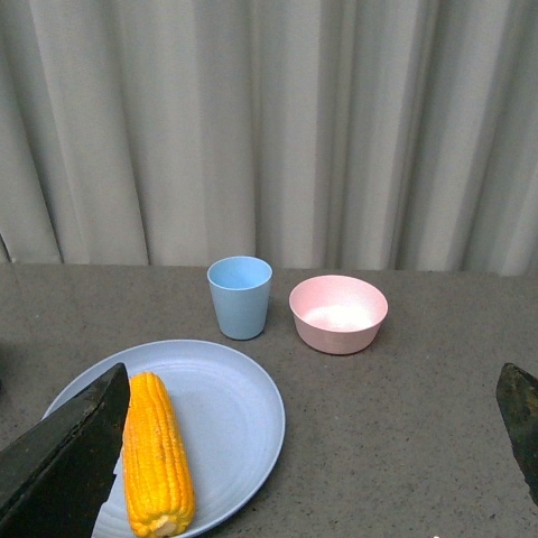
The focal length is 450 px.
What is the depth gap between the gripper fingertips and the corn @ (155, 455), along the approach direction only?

15.7 cm.

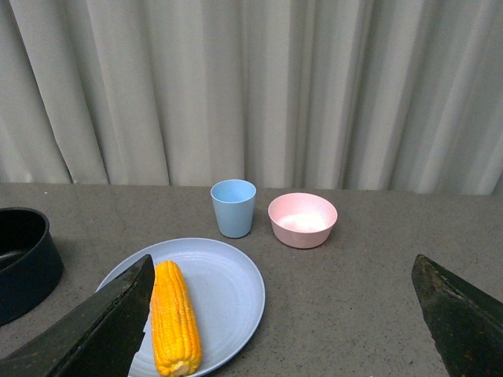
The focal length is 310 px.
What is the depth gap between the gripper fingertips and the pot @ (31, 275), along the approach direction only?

22.1 cm.

